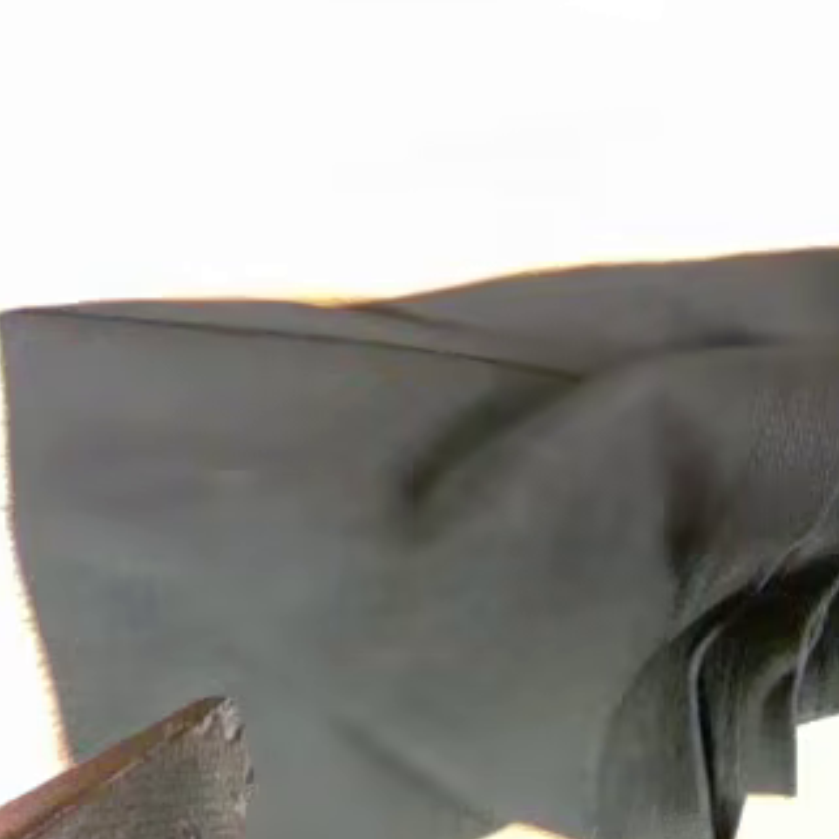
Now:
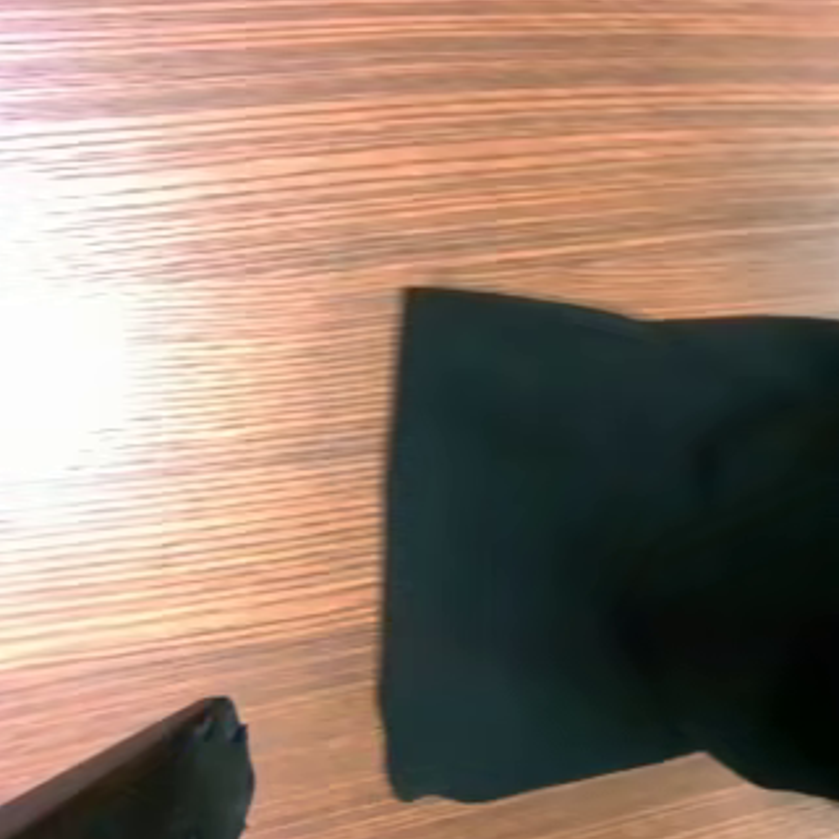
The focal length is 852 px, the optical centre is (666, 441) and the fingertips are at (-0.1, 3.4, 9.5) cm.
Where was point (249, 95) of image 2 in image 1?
out of view
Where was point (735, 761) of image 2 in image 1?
[569, 823]
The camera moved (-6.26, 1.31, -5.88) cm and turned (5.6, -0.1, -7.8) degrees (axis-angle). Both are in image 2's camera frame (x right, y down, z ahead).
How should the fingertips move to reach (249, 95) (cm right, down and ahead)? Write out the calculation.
Same point in image 1: out of view, so can't triangulate
Estimated depth ~ 21.8 cm
Right of the camera ~ -10.8 cm
Down from the camera ~ -9.0 cm
From the fingertips = (right, down, depth) - fingertips = (-10.8, -9.0, 21.8) - (-0.1, 3.4, 9.5) = (-10.7, -12.4, 12.3) cm
Between the fingers? no
